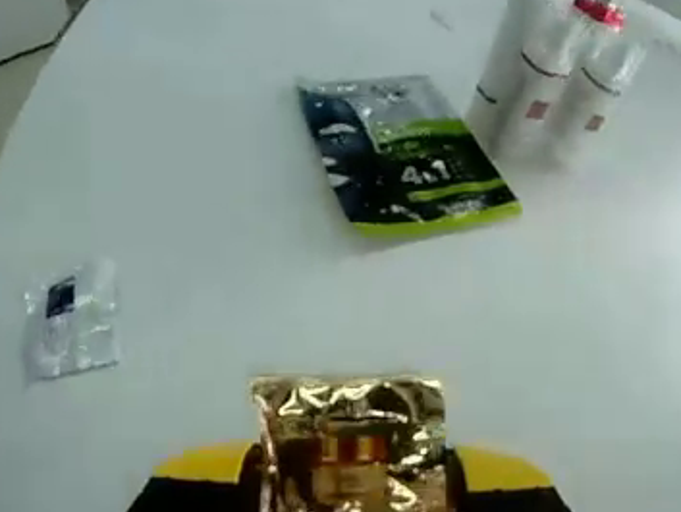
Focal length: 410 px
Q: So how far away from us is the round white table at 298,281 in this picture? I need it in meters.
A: 0.211m
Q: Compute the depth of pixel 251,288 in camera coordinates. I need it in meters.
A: 0.207m
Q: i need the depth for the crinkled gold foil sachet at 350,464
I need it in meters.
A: 0.112m
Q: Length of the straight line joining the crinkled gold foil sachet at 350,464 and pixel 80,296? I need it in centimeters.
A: 17.3cm
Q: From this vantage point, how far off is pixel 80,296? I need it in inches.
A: 7.6in
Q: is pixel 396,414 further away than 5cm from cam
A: yes
